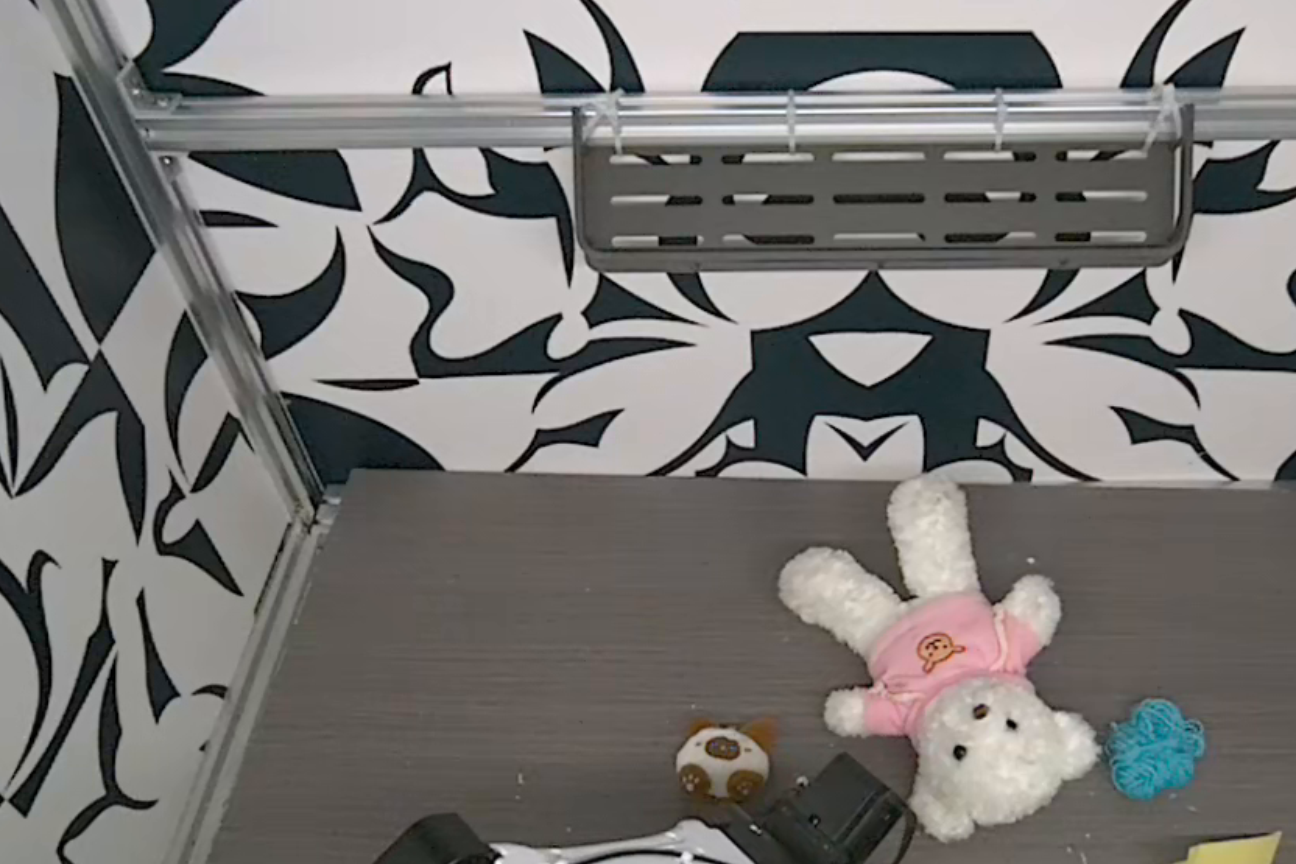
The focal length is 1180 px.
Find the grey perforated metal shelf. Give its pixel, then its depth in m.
(787, 182), 0.955 m
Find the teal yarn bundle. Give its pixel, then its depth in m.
(1155, 754), 1.000 m
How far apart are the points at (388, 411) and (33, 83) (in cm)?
40.2
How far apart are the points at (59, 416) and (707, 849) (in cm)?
62.4
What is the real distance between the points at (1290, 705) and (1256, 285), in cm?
38.9
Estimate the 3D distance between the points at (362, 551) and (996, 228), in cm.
70.7
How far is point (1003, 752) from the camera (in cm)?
93.0
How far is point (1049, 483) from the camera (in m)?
1.268
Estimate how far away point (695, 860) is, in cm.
61.9
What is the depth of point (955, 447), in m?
1.228
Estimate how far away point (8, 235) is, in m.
0.828
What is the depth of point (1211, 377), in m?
1.173
